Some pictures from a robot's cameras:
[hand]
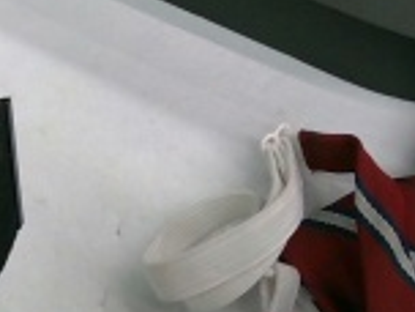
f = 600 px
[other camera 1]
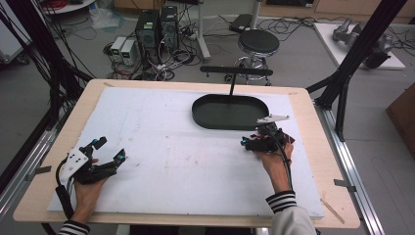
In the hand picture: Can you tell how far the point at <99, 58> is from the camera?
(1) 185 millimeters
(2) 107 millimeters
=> 1
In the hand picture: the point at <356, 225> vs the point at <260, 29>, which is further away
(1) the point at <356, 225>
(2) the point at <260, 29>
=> 2
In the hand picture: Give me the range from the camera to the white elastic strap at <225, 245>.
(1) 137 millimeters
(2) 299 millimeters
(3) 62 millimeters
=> 1
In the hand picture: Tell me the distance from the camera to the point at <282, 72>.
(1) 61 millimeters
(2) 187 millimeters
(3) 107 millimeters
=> 2
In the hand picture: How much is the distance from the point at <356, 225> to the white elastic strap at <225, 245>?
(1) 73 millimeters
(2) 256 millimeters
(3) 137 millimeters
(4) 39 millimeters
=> 4
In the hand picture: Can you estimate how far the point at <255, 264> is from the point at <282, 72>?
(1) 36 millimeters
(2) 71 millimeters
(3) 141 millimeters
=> 2
